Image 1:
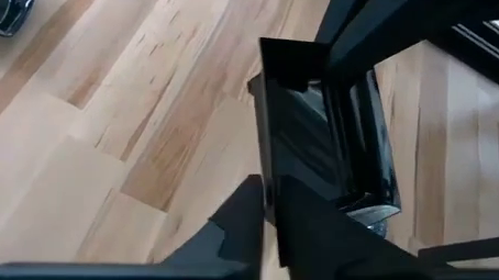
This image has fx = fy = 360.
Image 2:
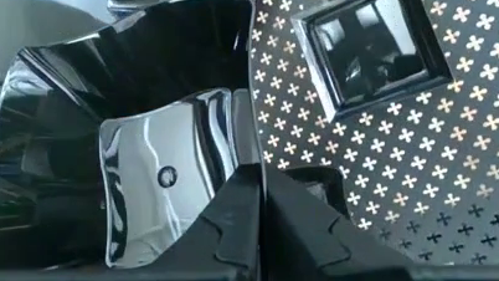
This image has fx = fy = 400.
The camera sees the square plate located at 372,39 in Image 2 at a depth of 21.3 centimeters.
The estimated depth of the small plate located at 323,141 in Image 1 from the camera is 12.6 centimeters.
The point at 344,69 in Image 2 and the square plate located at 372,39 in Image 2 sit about 2.1 centimeters from each other.
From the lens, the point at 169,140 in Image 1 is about 28.6 centimeters away.
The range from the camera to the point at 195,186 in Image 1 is 28.1 centimeters.
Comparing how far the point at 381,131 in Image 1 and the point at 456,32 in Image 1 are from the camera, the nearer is the point at 381,131 in Image 1.
